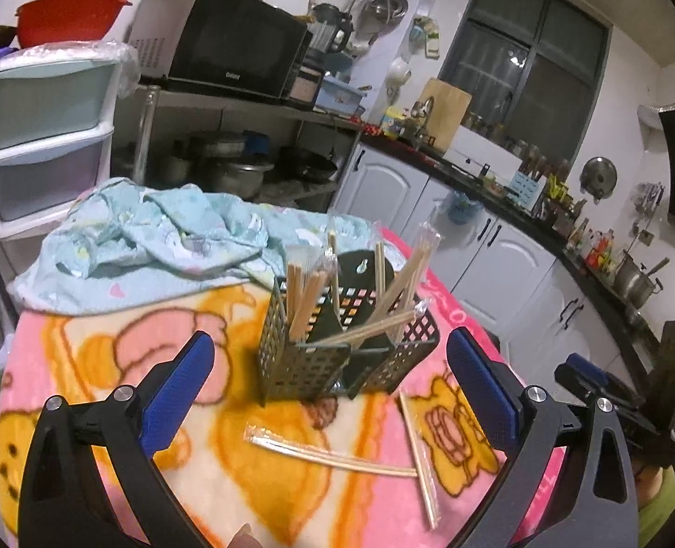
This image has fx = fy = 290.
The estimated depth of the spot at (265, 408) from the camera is 27cm.
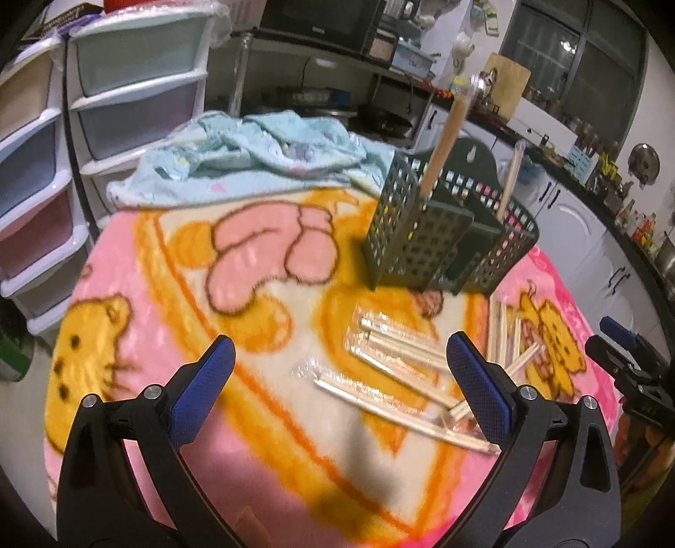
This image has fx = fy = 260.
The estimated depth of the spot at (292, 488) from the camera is 12cm.
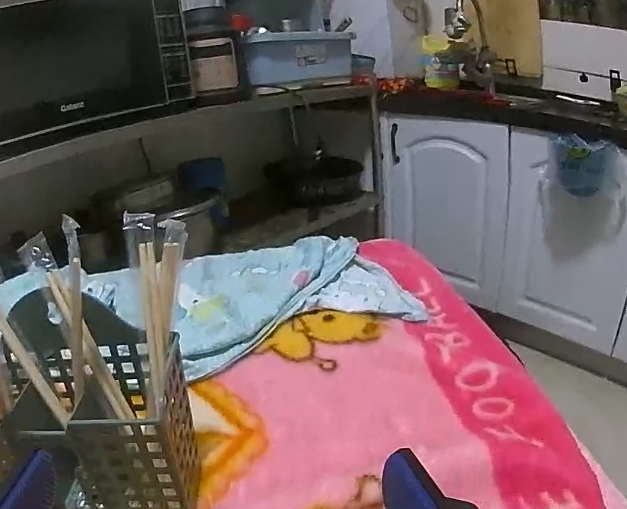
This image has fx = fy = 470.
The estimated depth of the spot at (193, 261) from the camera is 69cm.
